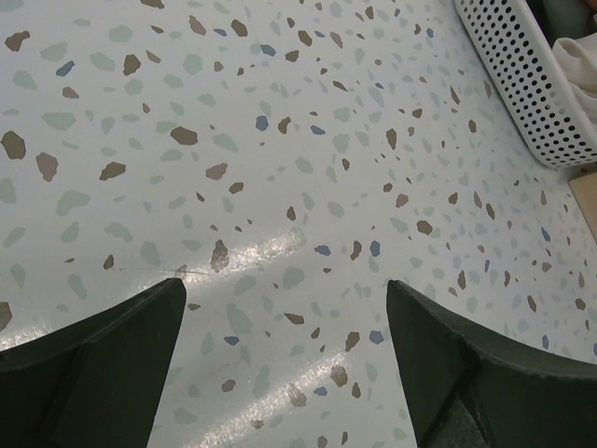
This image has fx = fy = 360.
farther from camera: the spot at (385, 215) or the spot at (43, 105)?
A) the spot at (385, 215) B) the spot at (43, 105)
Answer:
A
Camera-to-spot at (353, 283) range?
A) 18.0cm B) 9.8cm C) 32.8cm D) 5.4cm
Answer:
C
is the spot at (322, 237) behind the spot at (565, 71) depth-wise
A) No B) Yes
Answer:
A
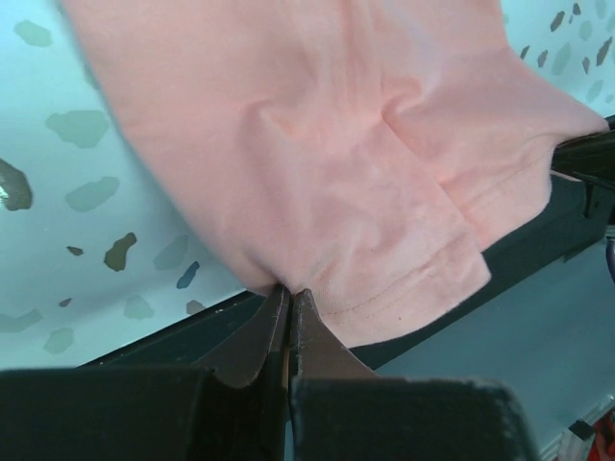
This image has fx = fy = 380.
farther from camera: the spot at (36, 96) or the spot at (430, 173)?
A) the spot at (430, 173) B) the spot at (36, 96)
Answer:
A
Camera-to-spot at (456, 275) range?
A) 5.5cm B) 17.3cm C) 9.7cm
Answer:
B
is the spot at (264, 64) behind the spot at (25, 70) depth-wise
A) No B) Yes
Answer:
B
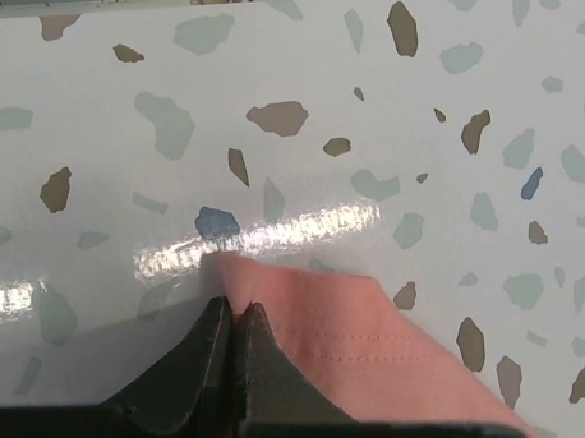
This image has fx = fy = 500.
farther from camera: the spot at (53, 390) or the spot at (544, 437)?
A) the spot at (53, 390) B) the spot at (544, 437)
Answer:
B
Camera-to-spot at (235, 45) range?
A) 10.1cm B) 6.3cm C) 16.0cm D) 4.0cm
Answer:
C
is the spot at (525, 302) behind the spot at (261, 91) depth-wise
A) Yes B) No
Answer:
A
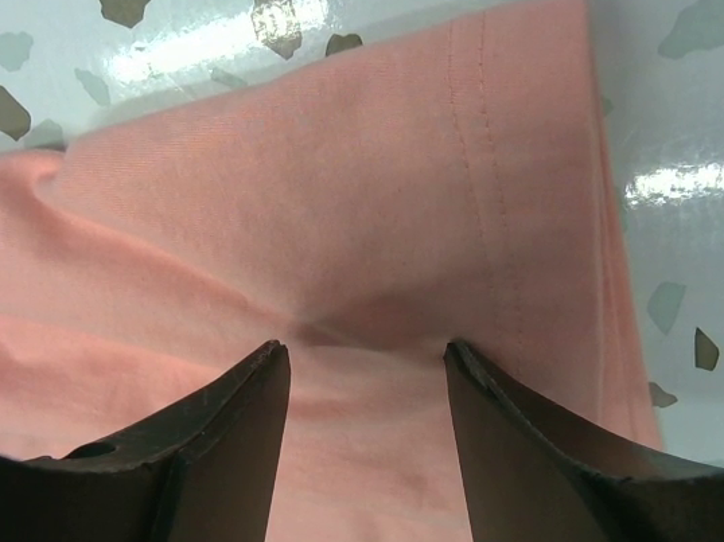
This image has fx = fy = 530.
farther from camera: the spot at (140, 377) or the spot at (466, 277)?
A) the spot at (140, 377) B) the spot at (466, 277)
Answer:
A
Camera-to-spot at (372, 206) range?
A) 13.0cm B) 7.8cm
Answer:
A
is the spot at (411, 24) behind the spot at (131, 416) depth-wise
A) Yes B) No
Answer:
B
